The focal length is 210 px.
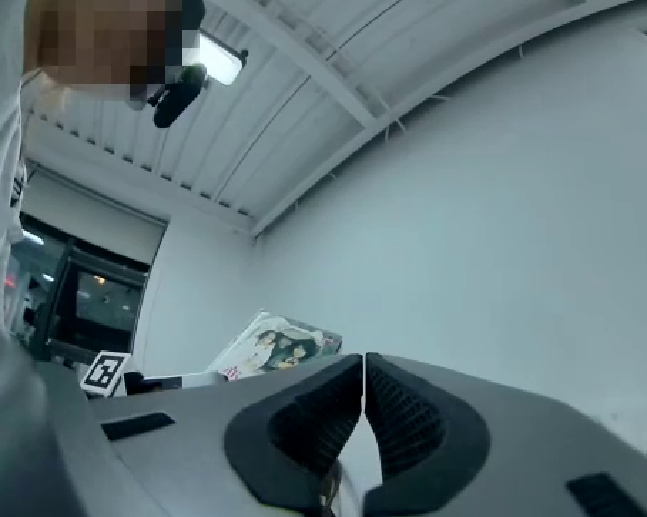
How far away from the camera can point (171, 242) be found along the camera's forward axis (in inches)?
95.38

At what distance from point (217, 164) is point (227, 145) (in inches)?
12.54

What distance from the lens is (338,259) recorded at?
5.452 ft

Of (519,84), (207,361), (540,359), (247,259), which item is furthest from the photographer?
(247,259)

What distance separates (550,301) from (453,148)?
1.073 metres

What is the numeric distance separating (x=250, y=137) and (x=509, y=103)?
2.230m

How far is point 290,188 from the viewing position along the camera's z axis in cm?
243.6

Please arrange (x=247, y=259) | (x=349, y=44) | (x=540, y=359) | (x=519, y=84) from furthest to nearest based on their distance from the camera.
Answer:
1. (x=247, y=259)
2. (x=349, y=44)
3. (x=519, y=84)
4. (x=540, y=359)

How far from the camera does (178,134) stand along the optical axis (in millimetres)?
1874

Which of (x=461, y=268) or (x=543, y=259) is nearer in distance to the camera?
(x=543, y=259)

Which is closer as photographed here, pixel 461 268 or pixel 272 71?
pixel 461 268

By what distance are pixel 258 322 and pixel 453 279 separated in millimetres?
925

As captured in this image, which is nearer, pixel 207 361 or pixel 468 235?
pixel 468 235

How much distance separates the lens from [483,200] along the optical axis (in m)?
0.898

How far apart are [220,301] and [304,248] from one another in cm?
131.5

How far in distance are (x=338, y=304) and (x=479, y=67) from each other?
7.362 ft

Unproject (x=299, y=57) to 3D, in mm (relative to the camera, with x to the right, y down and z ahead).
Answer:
(-213, -1353, 1136)

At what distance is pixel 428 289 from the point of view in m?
1.012

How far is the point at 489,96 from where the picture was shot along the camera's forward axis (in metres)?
0.984

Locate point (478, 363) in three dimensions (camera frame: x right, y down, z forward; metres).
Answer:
(0.613, 0.449, 0.704)

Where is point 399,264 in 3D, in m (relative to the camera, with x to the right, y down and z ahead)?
(0.443, 0.037, 1.208)

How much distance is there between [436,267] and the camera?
3.331 feet

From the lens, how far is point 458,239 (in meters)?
0.963
